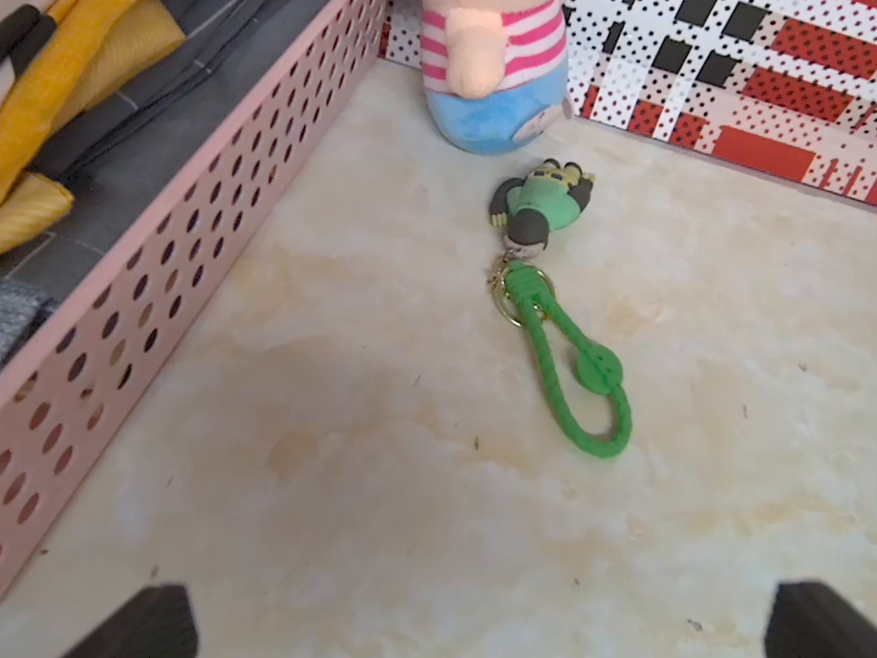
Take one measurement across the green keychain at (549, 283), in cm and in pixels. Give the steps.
Actual span ≈ 12.9 cm
Opposite edges: (531, 172), (576, 444)
Span in pixels = sqrt((576 - 531)^2 + (444 - 172)^2) = 276 px
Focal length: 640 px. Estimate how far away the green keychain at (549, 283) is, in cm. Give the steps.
Depth = focal length * actual span / span in pixels = 640 * 12.9 / 276 = 29.9 cm
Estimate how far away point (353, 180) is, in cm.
33.0
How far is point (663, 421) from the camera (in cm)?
28.7
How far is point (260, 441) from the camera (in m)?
0.241
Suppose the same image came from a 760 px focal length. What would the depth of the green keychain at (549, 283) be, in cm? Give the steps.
Depth = focal length * actual span / span in pixels = 760 * 12.9 / 276 = 35.5 cm
